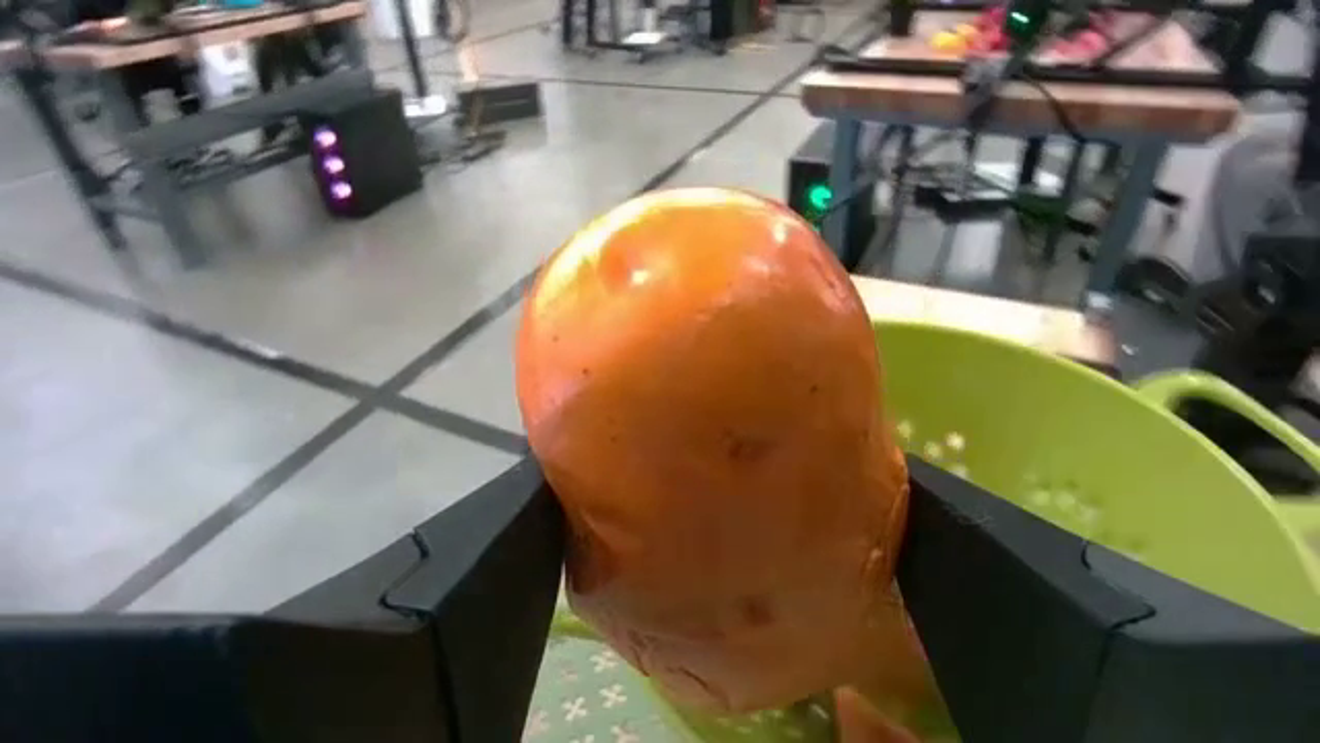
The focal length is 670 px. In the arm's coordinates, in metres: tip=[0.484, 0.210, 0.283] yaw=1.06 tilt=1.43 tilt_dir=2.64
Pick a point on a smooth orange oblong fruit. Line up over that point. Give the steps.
Smooth orange oblong fruit: at (712, 444)
Where the gripper would land: (726, 493)
Gap right in the picture ≈ -0.003 m
Gap up in the picture ≈ -0.020 m, ignoring height (the point only appears above the landing spot because of the viewpoint)
Picture right, in the arm's axes = (cos(yaw), sin(yaw)) = (cos(1.06), sin(1.06)) = (0.489, 0.872)
Picture up, in the arm's axes = (-sin(yaw), cos(yaw)) = (-0.872, 0.489)
Move = gap right · picture right + gap up · picture up = -0.003 · (0.489, 0.872) + (-0.020) · (-0.872, 0.489) = (0.016, -0.012) m
New position = tip + move = (0.484, 0.210) + (0.016, -0.012) = (0.500, 0.198) m
Length of the move = √(0.016² + (-0.012)²) = 0.02000 m
Already lined up (within 0.02 m)? 0.02000 ≥ 0.02, so no
